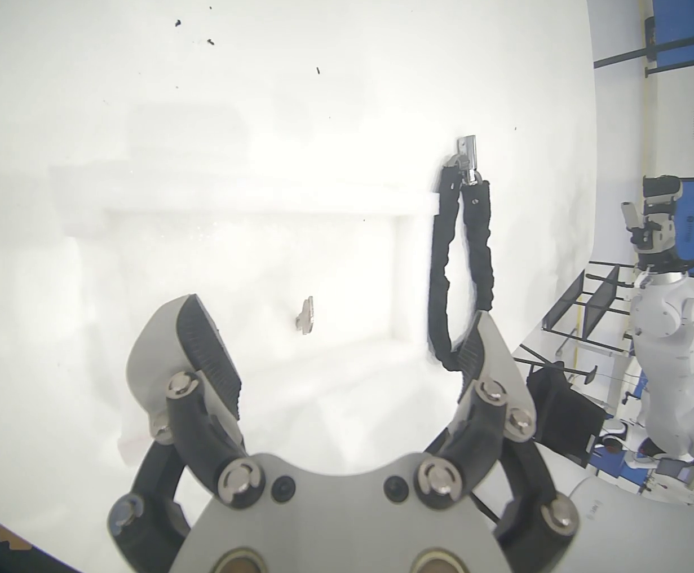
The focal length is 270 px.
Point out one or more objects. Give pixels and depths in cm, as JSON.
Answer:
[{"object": "small metal key", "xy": [304, 324], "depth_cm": 21.5}]

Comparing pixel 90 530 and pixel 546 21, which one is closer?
pixel 90 530

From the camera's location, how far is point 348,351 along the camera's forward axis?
0.245 m

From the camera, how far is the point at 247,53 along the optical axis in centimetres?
18.1

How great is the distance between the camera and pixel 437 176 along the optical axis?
303 mm

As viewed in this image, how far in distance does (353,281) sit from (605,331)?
4.140 meters

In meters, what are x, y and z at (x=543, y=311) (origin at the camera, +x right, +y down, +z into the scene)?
(0.397, 0.050, 0.535)

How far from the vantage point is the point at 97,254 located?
5.77 inches

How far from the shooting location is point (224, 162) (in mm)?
184

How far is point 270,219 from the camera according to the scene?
19.1cm

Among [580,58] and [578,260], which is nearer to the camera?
[580,58]

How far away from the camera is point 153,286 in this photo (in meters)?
0.156

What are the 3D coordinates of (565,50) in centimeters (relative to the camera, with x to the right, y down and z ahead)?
(36.2, -39.2, 42.1)

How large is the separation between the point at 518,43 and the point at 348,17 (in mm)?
282

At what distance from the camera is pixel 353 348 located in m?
0.249

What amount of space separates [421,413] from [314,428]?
6.76 inches

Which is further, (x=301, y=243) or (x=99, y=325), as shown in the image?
(x=301, y=243)

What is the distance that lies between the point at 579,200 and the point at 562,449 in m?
1.576
